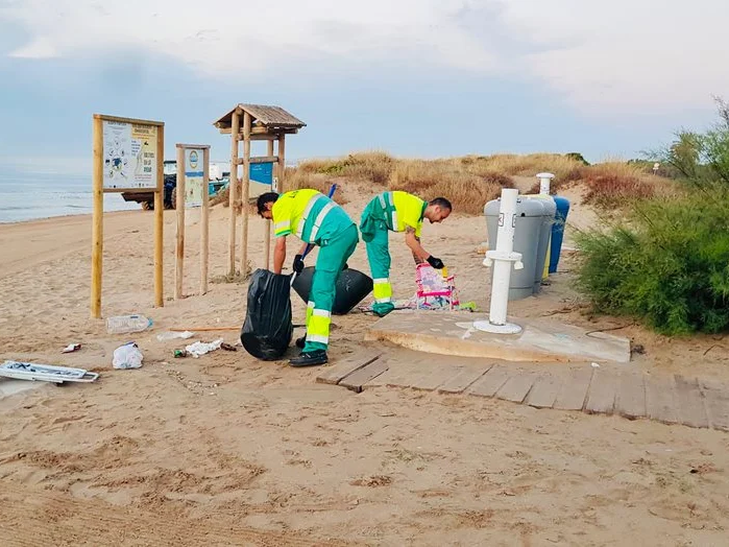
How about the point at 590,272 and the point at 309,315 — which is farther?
the point at 590,272

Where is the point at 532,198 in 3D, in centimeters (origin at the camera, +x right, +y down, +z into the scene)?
(202, -90, 945)

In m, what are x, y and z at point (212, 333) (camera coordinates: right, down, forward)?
(-1.66, 0.65, 8.33)

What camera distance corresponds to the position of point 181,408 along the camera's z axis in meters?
5.65

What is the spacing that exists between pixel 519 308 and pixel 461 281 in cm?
250

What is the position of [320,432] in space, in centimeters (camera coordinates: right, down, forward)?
(-29, 104, 505)

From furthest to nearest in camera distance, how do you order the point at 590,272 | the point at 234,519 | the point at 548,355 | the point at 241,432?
the point at 590,272
the point at 548,355
the point at 241,432
the point at 234,519

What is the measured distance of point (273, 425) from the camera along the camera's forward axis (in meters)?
5.21

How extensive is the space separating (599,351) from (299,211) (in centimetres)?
287

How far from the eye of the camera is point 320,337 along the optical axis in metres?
6.70

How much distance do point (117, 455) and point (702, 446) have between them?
3.62 meters

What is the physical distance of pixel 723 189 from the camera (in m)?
7.51

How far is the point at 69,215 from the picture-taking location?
33091 millimetres

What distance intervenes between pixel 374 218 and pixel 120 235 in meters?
13.4

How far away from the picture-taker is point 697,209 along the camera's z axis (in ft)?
23.9

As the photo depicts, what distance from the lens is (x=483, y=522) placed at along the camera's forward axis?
3785 millimetres

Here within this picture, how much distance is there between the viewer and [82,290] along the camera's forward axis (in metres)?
11.9

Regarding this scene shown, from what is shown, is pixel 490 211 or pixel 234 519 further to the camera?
pixel 490 211

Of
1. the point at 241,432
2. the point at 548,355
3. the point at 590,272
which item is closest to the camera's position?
the point at 241,432

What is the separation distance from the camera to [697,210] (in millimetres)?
7270

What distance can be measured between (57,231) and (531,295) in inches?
701

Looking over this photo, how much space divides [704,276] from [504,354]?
1.98 meters
